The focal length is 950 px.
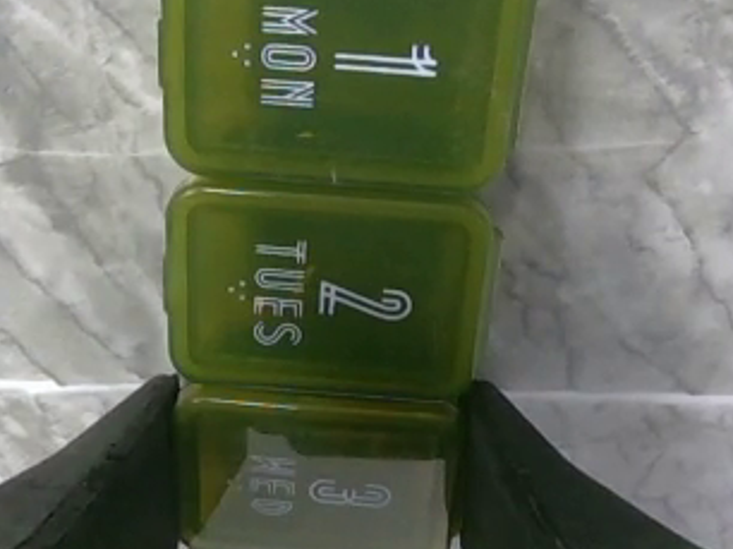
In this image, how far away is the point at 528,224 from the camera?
139 mm

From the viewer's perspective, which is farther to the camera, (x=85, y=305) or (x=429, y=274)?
(x=85, y=305)

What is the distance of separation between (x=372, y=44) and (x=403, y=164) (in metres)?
0.015

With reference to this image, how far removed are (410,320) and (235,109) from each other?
0.112 feet

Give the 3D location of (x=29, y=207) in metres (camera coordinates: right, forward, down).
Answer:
(-0.051, 0.141, -0.010)

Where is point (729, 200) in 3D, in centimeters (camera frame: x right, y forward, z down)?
(5.2, 13.7, -1.1)

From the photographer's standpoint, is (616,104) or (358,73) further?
(616,104)

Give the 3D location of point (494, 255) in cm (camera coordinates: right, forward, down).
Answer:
(1.6, 11.9, -0.2)

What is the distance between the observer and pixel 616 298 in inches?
5.68

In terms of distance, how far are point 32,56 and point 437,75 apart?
0.060m

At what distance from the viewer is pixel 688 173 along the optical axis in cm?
13.5

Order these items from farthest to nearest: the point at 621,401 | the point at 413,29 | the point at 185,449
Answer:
the point at 621,401 → the point at 185,449 → the point at 413,29

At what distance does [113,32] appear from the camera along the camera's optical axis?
129 millimetres

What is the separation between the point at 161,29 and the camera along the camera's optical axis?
109 mm

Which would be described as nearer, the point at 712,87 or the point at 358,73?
the point at 358,73

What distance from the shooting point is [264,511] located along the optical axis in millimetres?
133

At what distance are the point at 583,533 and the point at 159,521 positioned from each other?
6.2cm

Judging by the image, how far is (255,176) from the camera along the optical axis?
115mm

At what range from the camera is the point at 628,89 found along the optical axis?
13.1cm

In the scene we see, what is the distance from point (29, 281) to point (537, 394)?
0.270 feet

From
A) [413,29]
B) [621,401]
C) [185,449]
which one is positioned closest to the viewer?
[413,29]

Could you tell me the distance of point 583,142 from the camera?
13.4 centimetres

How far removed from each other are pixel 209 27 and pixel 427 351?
1.90 inches
